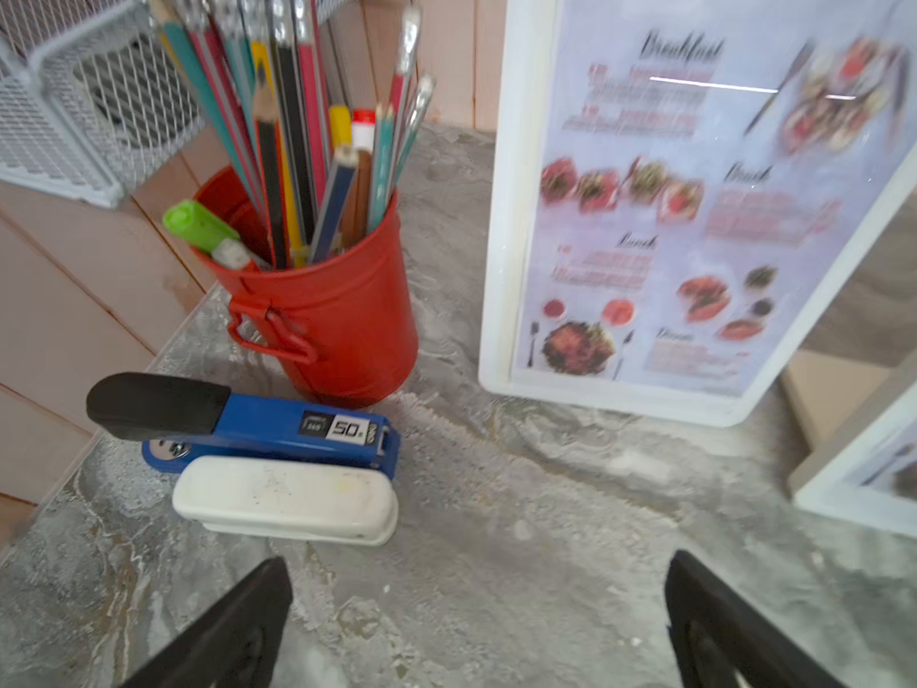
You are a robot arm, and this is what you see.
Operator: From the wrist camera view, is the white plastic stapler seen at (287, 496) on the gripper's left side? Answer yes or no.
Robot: Yes
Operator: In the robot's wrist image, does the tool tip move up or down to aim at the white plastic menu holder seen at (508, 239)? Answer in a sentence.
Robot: To point straight at the white plastic menu holder seen at (508, 239), the robot's hand shifts in its camera picture up.
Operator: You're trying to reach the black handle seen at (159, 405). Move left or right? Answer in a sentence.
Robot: The black handle seen at (159, 405) lies to the gripper's left.
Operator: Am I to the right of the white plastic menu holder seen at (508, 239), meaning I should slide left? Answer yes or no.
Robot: No
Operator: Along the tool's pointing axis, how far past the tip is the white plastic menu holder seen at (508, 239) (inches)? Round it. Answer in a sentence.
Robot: The remaining forward travel before the fingers are even with the white plastic menu holder seen at (508, 239) is 5in.
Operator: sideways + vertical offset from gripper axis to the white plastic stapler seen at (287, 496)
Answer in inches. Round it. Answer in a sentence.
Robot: To line the gripper up with the white plastic stapler seen at (287, 496) in its own frame, it should move 4in left and 2in down.
